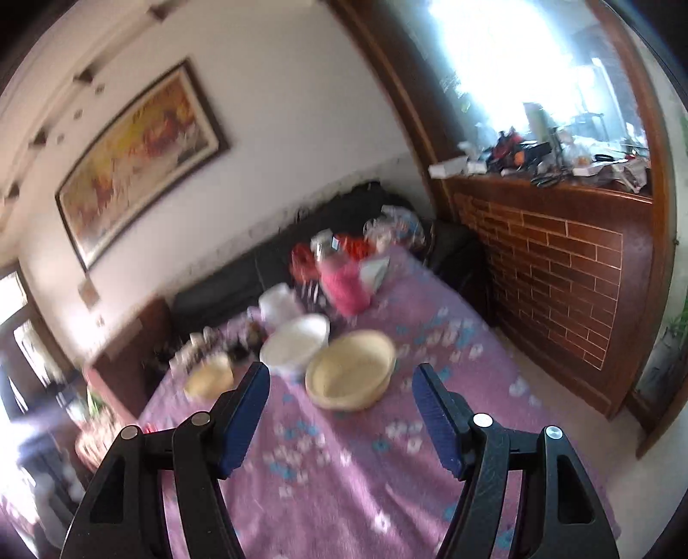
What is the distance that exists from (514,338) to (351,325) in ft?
3.391

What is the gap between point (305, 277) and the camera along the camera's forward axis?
4.379 ft

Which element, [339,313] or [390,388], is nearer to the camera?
[390,388]

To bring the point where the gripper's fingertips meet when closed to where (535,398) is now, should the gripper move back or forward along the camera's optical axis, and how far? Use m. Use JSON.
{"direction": "forward", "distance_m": 0.099}

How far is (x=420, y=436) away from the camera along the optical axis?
27.9cm

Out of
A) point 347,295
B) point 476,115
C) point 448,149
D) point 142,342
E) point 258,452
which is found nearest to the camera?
point 258,452

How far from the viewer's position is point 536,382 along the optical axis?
878 millimetres

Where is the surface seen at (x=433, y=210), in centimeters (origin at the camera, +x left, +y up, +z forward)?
(-64.2, 58.9, 166.1)

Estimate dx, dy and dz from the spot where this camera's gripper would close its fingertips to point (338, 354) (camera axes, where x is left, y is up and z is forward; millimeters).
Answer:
(4, -64, 322)

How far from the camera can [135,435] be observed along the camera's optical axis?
60mm

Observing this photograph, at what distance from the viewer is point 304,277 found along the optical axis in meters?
1.337

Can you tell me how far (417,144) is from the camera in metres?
1.437

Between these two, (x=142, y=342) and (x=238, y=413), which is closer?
(x=238, y=413)

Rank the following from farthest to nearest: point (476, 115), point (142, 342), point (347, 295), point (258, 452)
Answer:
point (142, 342), point (476, 115), point (347, 295), point (258, 452)

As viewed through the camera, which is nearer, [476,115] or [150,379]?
[476,115]

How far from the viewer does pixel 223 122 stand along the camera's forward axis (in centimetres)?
146.4

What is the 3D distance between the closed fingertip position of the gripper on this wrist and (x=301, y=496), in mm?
269

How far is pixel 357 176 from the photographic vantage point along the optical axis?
1.750 meters

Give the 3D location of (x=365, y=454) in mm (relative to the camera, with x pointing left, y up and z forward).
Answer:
(-32, -200, 289)

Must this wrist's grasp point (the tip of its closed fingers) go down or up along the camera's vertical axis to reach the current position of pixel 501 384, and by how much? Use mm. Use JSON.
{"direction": "down", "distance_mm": 75}

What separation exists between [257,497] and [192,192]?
1982mm

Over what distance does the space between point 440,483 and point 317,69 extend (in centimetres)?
218.7

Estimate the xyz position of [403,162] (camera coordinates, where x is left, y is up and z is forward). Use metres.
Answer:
(-0.468, 0.983, 1.725)

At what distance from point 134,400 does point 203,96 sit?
216.5cm

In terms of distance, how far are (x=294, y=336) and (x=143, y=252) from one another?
6.574ft

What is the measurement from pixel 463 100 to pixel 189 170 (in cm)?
184.0

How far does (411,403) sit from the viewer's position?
33.4 cm
